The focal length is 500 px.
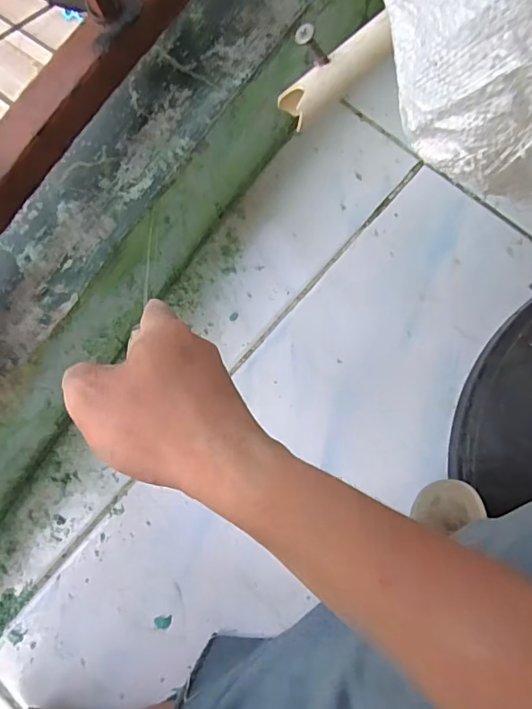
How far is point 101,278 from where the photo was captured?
37.0cm

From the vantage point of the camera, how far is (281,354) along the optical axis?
45.7cm

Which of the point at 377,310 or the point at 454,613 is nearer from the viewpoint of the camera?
the point at 454,613

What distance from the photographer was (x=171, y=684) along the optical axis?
16.47 inches

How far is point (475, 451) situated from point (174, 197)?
30.9 cm

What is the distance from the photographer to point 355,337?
17.94 inches

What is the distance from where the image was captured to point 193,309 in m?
0.47

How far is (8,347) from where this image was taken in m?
0.36

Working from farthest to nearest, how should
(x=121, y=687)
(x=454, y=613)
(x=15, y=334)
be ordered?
(x=121, y=687) → (x=15, y=334) → (x=454, y=613)

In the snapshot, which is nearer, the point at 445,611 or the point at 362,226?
the point at 445,611

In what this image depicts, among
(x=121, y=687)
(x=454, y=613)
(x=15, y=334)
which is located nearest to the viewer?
(x=454, y=613)

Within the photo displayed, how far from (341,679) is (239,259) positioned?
344 millimetres

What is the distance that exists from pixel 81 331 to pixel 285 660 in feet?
0.92

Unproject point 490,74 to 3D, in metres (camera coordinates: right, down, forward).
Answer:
(0.087, -0.108, 0.194)

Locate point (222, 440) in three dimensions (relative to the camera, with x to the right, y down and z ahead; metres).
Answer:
(-0.018, 0.035, 0.205)

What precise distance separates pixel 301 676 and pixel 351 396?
215 millimetres

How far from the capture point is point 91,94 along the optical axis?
1.097ft

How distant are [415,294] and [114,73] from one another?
298 millimetres

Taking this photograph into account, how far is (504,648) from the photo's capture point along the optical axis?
0.619ft

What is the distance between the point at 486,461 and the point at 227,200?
321 mm

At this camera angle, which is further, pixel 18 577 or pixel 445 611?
pixel 18 577

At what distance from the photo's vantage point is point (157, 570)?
43.4cm

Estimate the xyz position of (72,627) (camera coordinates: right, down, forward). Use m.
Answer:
(-0.169, 0.238, 0.437)
